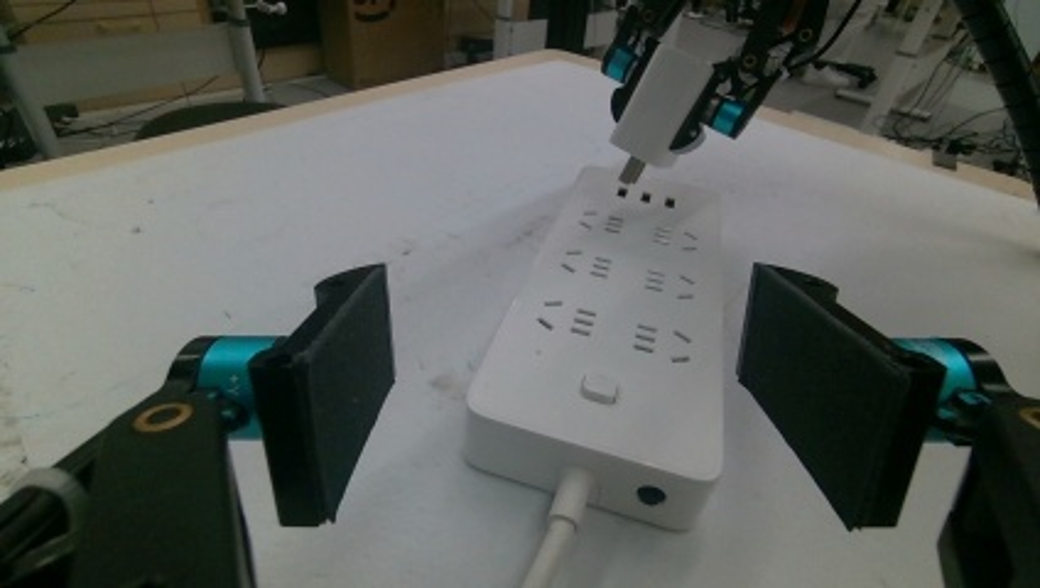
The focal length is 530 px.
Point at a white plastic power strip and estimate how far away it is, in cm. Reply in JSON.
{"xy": [597, 385], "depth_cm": 18.5}
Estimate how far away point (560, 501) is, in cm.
16.6
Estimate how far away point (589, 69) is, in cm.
63.6
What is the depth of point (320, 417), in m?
0.075
